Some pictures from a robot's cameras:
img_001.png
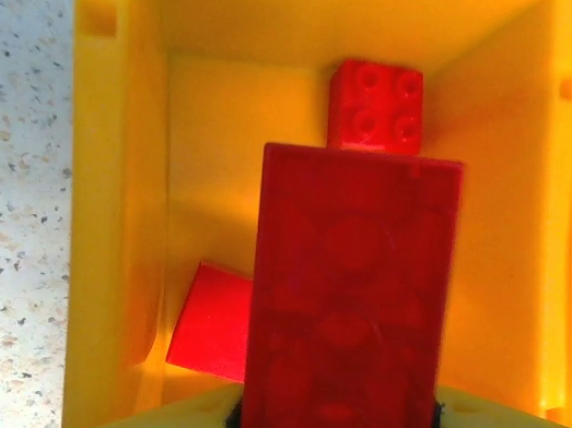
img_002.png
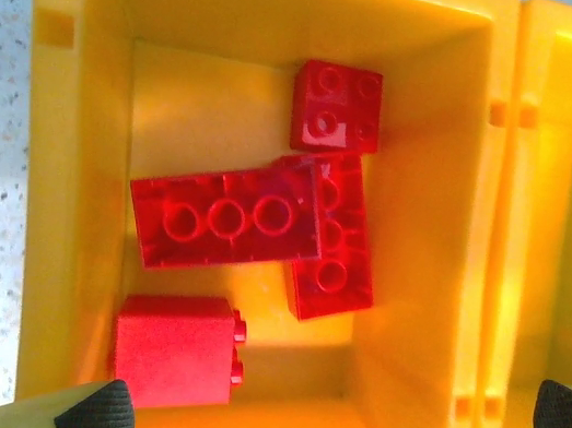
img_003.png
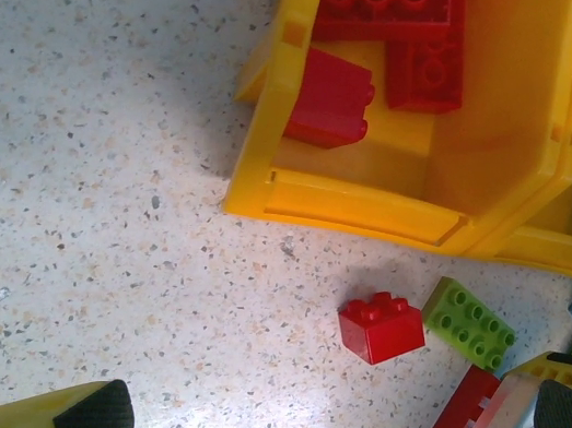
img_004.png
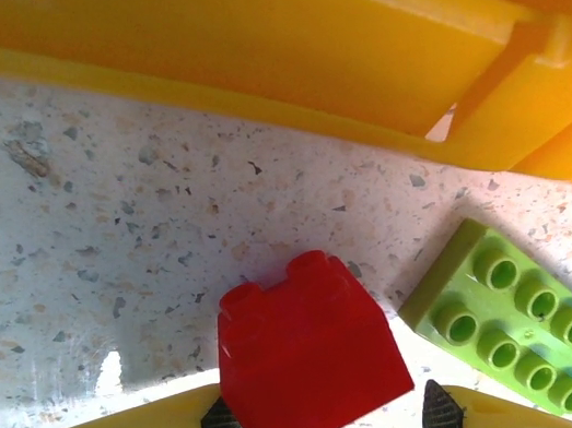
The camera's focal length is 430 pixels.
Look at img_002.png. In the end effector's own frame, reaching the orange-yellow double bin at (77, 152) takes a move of 2in to the left, 2in up and 1in forward.
